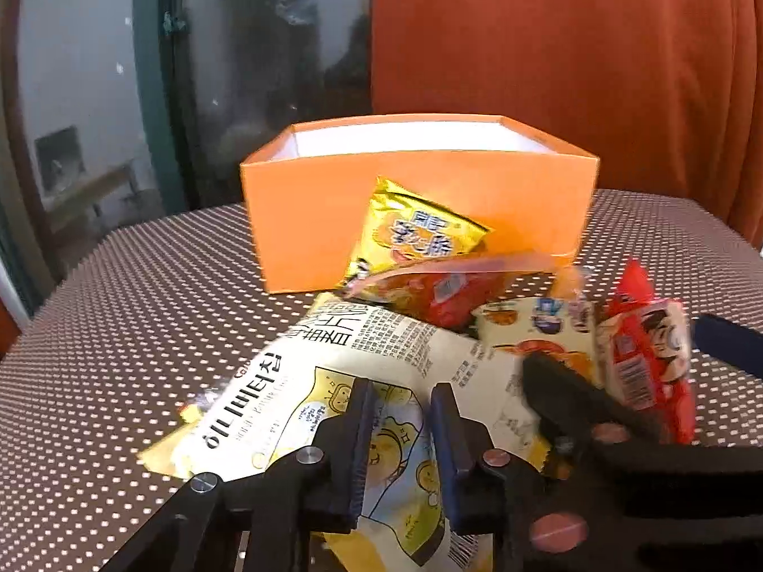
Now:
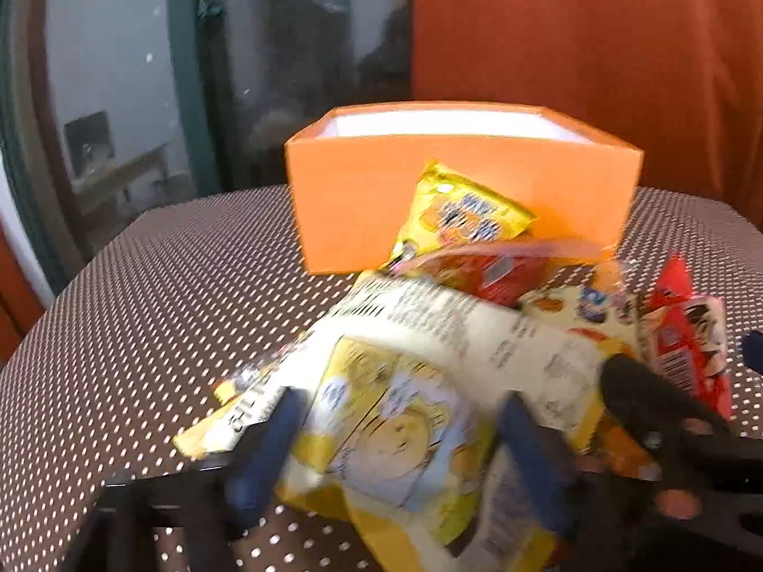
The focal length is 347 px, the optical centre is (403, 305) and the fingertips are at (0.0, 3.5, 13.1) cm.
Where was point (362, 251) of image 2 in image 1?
[319, 269]
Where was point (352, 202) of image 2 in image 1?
[306, 222]
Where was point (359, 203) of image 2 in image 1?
[313, 222]
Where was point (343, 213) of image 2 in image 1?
[298, 233]
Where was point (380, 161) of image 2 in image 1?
[332, 181]
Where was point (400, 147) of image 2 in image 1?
[353, 165]
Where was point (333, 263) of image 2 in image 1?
[292, 282]
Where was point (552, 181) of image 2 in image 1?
[507, 192]
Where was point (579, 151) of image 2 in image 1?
[533, 162]
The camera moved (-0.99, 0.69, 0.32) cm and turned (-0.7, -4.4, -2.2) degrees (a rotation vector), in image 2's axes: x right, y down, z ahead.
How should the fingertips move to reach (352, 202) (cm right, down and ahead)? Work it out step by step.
In image 1: (306, 222)
Lens distortion: too large to triangulate
Estimated depth ≈ 19.8 cm
Right of the camera ≈ -3.0 cm
Down from the camera ≈ -6.1 cm
From the fingertips = (right, down, depth) - fingertips = (-3.0, -6.1, 19.8) - (0.0, 3.5, 13.1) = (-3.0, -9.6, 6.7) cm
Between the fingers? no
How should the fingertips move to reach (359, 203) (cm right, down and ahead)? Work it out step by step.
In image 1: (313, 222)
Lens distortion: too large to triangulate
Estimated depth ≈ 19.8 cm
Right of the camera ≈ -2.6 cm
Down from the camera ≈ -6.1 cm
From the fingertips = (right, down, depth) - fingertips = (-2.6, -6.1, 19.8) - (0.0, 3.5, 13.1) = (-2.6, -9.6, 6.7) cm
Between the fingers? no
